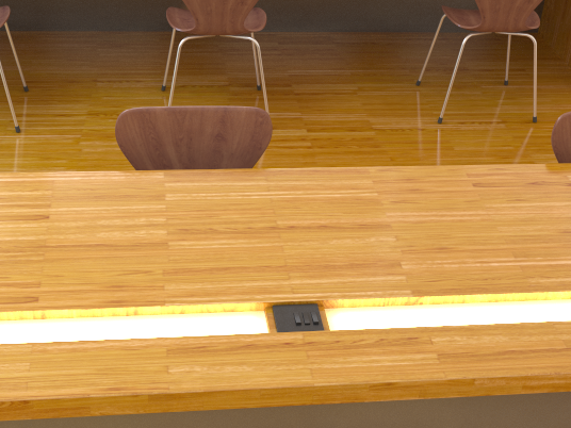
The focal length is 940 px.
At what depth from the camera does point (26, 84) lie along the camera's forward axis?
3.89m

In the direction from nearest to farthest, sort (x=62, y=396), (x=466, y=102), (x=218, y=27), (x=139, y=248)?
1. (x=62, y=396)
2. (x=139, y=248)
3. (x=218, y=27)
4. (x=466, y=102)

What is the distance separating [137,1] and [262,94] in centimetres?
88

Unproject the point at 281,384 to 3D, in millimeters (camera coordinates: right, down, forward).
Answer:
(-7, 300, 1655)

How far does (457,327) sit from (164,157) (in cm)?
92

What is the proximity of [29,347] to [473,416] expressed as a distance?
32.7 inches

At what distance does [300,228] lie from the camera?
2.08 meters

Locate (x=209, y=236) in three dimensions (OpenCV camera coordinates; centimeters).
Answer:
(-16, 5, 203)

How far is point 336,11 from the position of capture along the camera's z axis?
4600 mm

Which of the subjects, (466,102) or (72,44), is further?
(72,44)

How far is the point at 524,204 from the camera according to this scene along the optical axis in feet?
7.27

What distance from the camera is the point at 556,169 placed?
2.37 meters

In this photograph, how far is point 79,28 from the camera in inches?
176

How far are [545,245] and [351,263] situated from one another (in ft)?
1.47

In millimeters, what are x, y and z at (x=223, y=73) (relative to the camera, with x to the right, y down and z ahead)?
(-275, -618, 4172)

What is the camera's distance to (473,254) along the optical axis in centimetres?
203

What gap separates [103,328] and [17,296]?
0.60 feet

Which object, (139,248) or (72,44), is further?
(72,44)

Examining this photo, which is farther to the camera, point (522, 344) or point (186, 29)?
point (186, 29)

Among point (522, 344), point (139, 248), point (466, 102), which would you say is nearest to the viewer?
point (522, 344)

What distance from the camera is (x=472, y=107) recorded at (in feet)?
13.2

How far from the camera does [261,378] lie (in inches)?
65.5

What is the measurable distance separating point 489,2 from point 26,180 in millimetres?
2152
